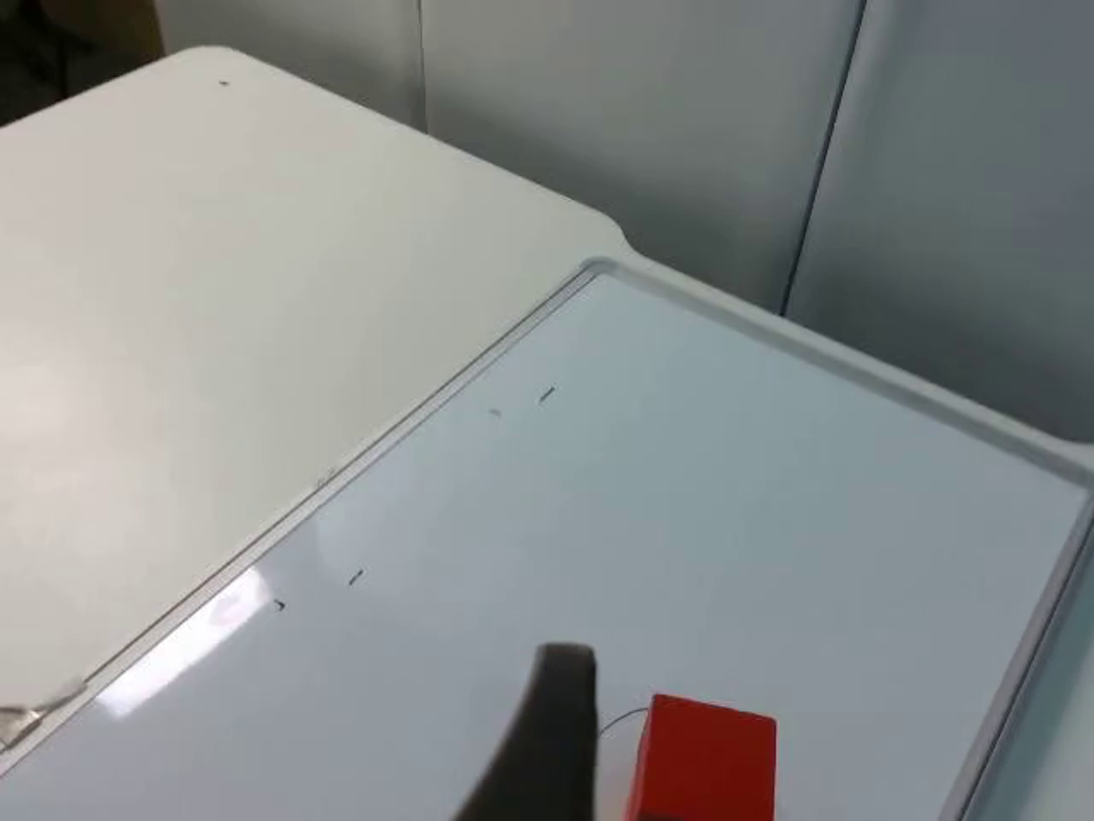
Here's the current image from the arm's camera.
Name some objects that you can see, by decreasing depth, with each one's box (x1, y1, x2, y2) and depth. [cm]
1. whiteboard: [0, 274, 1089, 821], 64.0 cm
2. red block: [627, 694, 776, 821], 40.0 cm

